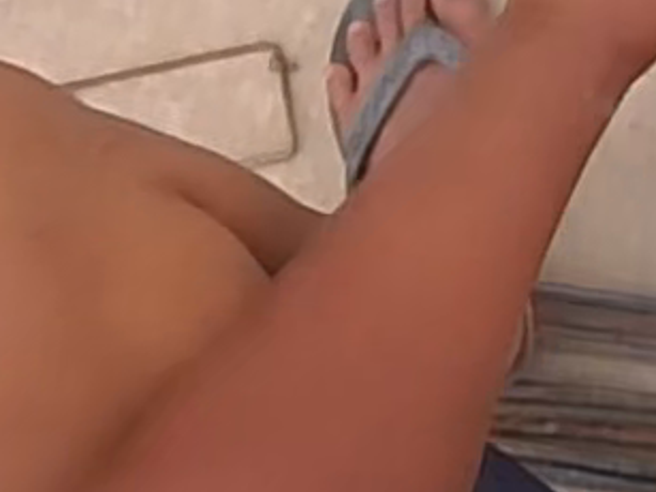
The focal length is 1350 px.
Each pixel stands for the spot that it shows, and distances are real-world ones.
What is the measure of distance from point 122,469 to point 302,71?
0.498 meters

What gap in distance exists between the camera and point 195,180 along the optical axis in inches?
16.64

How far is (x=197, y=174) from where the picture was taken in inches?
16.87

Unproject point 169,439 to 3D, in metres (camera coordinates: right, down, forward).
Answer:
(-0.039, 0.048, 0.357)

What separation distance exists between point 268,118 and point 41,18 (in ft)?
0.485

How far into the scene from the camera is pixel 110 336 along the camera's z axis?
0.368 meters

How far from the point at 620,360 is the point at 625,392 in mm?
19

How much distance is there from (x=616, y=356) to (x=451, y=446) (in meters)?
0.440

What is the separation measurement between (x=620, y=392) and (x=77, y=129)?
0.471 metres

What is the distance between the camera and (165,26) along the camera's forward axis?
83.3cm

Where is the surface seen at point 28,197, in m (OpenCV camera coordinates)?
(-0.075, -0.013, 0.363)

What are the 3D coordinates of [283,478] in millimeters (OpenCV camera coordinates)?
(-10, 58, 354)

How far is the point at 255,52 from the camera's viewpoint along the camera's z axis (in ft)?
2.709

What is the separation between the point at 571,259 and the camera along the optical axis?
0.801 metres

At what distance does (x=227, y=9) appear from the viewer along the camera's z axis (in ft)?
2.703

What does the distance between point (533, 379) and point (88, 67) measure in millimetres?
326

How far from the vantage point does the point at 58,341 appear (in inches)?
14.09

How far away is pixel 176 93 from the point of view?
0.838m
